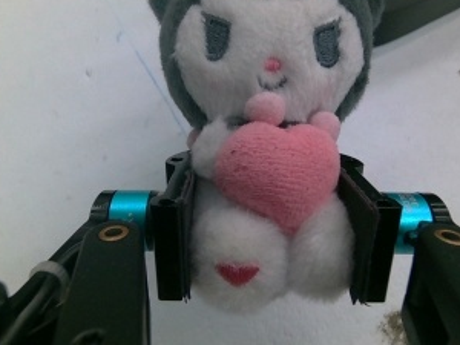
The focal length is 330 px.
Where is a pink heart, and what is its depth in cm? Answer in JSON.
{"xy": [276, 166], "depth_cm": 6.8}
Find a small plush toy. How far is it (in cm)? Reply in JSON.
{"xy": [267, 36], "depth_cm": 6.7}
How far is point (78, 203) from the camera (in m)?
0.168
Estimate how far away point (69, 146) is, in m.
0.182
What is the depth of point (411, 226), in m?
0.078
